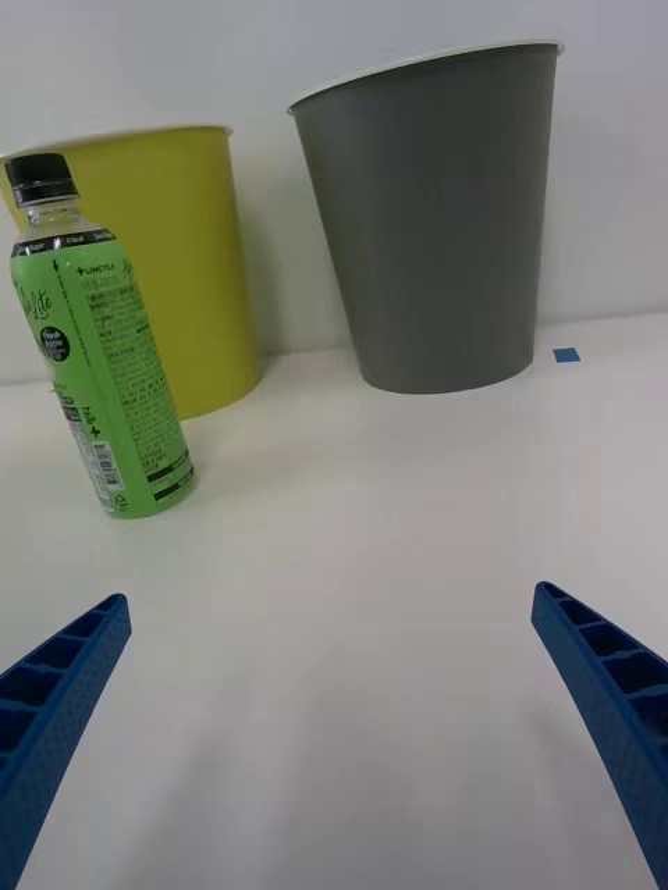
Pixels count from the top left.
Query: I need the length of the bottle.
[a] 20.3 centimeters [b] 74.7 centimeters [c] 143.4 centimeters [d] 39.0 centimeters
Result: a
Query: gripper aperture needed for the bottle?
[a] 6.0 centimeters [b] 3.5 centimeters [c] 2.0 centimeters
Result: a
